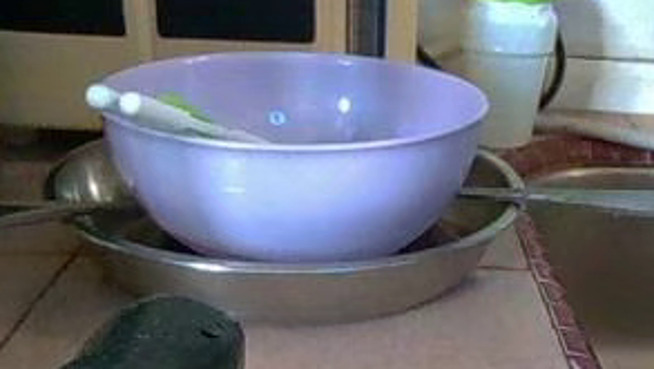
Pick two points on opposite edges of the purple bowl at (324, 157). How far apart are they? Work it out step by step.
Physical size ~ 12.5 cm
Edges: (108, 157), (474, 157)
Apparent size = 474 - 108 = 366 px
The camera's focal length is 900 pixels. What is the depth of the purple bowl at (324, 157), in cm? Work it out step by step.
Distance = focal length * physical size / apparent size = 900 * 12.5 / 366 = 30.7 cm
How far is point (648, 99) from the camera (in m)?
0.600
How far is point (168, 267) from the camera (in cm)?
28.3
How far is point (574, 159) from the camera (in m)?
0.526
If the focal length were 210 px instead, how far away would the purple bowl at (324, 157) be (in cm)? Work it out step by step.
Distance = focal length * physical size / apparent size = 210 * 12.5 / 366 = 7.2 cm
